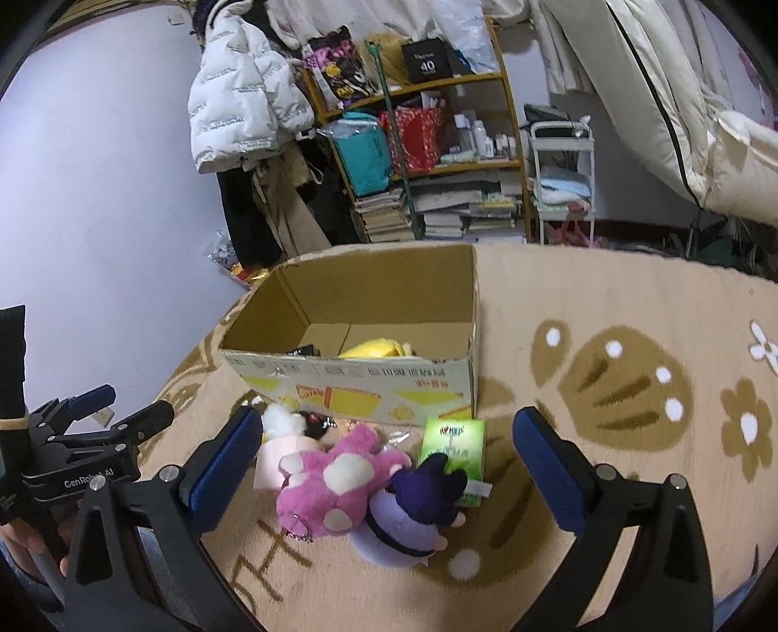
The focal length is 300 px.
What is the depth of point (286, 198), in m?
1.101
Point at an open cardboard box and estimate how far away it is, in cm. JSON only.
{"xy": [369, 383], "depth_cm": 23.5}
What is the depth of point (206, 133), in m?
0.663
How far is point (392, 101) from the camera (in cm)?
84.3
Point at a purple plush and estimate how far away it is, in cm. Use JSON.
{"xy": [414, 511], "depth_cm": 17.9}
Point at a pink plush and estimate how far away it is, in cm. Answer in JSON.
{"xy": [335, 479], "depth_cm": 20.0}
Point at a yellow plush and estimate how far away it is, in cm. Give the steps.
Pixel: (374, 348)
Edge pixels: (347, 350), (411, 346)
Span in pixels = √((411 − 347)² + (350 − 346)²) = 64 px
Physical span ≈ 6.9 cm
Depth = focal length × physical span ÷ span in pixels = 300 × 6.9 ÷ 64 = 32.3 cm
